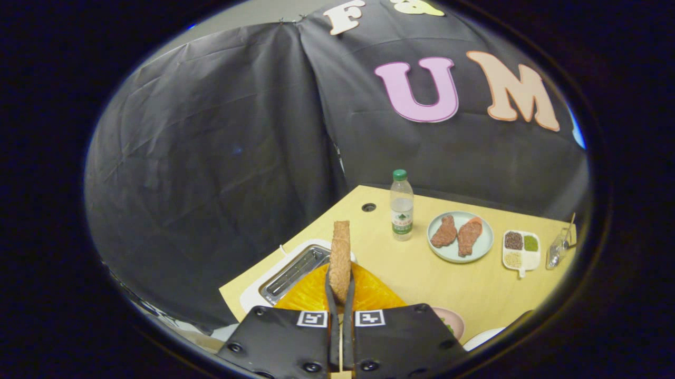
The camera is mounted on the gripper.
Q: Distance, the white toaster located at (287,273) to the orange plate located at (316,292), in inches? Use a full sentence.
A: The actual distance between the white toaster located at (287,273) and the orange plate located at (316,292) is close to 8 inches.
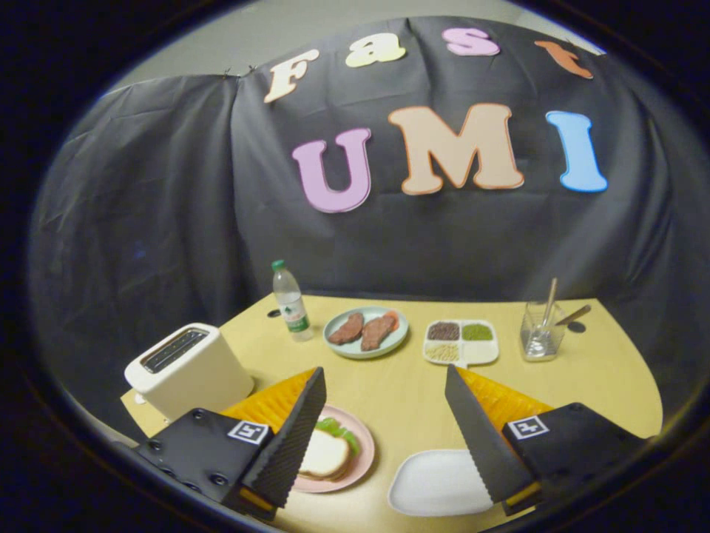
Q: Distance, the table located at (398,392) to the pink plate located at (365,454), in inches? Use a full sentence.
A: The actual distance between the table located at (398,392) and the pink plate located at (365,454) is close to 6 inches.
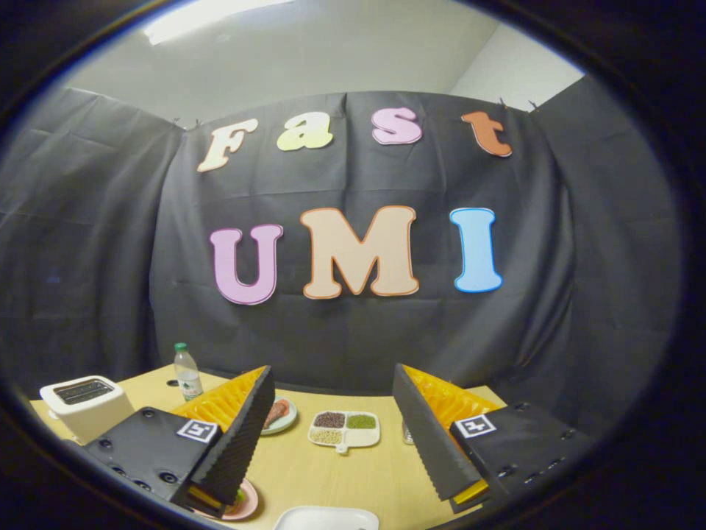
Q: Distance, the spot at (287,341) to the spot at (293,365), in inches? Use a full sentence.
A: The actual distance between the spot at (287,341) and the spot at (293,365) is close to 4 inches.
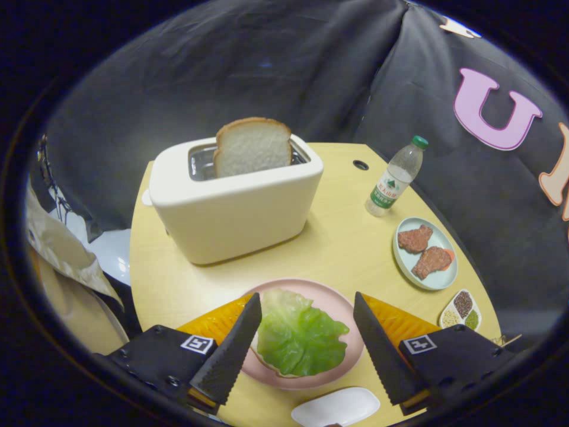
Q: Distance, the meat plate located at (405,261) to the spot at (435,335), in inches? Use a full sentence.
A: The actual distance between the meat plate located at (405,261) and the spot at (435,335) is close to 14 inches.
